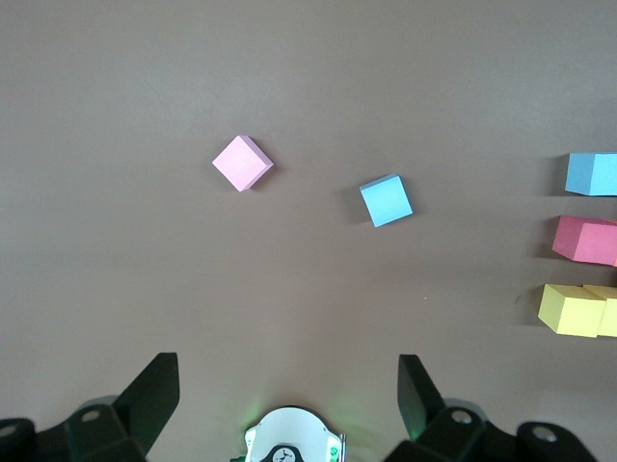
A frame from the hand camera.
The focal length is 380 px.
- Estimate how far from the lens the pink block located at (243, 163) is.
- 564 mm
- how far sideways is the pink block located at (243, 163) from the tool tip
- Left by 93 mm
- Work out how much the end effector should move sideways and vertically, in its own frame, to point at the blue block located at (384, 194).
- Right by 117 mm, up by 87 mm
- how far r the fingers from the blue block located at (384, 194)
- 427 mm
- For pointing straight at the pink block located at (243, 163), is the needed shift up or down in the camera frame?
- Up
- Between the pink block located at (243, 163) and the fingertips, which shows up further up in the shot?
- The pink block located at (243, 163)
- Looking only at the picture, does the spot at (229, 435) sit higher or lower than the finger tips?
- Lower
